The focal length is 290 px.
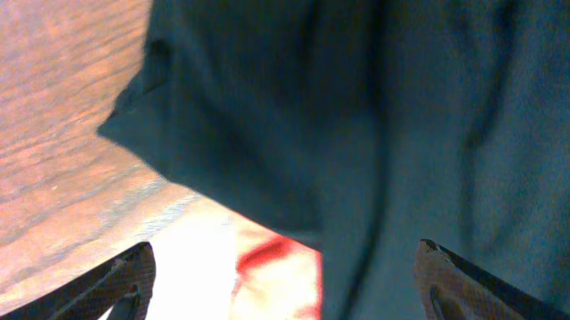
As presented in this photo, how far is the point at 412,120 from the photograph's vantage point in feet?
0.55

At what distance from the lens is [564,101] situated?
0.540ft

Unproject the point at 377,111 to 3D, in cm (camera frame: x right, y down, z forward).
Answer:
(5.5, -2.7, 16.8)

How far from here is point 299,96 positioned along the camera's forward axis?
16.8 centimetres

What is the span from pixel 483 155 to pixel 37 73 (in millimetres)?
267

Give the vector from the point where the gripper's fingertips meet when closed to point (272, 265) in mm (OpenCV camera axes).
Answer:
(-6, 30, 80)

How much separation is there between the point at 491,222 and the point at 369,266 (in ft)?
0.25

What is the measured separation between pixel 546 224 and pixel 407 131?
10.1 cm

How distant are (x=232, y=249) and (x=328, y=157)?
84 millimetres

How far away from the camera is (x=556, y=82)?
16.4 centimetres

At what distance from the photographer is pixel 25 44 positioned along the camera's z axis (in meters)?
0.17

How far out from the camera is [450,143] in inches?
6.60

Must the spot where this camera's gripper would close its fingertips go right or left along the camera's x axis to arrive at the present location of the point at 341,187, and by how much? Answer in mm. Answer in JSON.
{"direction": "right", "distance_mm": 35}

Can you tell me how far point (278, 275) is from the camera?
0.17 m

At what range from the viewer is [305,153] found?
0.556 feet

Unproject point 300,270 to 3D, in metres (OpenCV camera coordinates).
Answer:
(0.011, 0.068, 0.176)

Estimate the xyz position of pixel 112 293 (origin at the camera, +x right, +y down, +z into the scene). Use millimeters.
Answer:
(-43, 34, 73)

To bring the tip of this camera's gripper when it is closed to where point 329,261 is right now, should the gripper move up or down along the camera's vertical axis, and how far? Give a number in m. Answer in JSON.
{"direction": "down", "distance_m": 0.028}

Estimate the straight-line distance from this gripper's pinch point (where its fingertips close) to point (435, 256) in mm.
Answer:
47

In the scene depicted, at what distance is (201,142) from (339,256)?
4.19 inches

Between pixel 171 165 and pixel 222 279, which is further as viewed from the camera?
pixel 222 279

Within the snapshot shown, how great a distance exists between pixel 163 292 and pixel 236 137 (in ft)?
0.37

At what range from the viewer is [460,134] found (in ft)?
0.55
